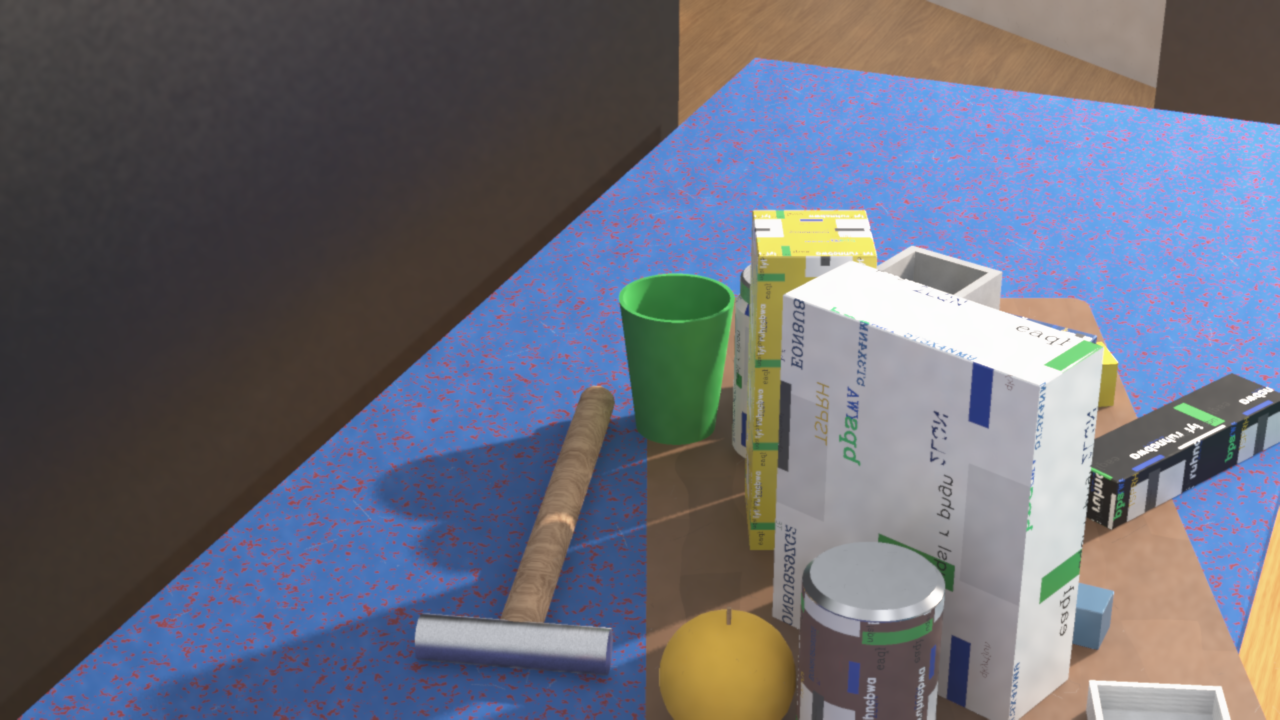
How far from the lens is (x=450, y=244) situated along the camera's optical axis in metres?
1.805

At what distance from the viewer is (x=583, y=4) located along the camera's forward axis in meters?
1.984

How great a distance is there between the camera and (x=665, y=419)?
4.767 feet

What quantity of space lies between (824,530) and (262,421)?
1.681ft

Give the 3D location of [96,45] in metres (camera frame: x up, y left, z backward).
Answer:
(0.190, 0.328, -1.294)

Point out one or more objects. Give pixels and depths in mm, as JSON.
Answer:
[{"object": "box", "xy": [1179, 447], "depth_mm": 1387}]

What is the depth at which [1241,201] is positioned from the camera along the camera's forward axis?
185.5cm

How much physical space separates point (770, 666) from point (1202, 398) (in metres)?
0.464

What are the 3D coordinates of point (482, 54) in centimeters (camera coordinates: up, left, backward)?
(25.7, 13.2, -180.0)

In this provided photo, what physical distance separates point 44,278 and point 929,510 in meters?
0.545

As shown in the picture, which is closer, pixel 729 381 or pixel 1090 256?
pixel 729 381

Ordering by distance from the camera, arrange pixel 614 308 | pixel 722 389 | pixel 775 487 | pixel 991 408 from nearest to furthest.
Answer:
pixel 991 408, pixel 775 487, pixel 722 389, pixel 614 308

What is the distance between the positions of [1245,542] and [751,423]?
0.323 metres

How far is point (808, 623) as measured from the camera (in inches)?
43.57

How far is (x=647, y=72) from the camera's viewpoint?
216.8cm

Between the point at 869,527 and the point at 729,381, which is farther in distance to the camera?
the point at 729,381

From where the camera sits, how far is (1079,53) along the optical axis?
464.4 centimetres

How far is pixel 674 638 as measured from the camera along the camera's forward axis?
3.782 feet
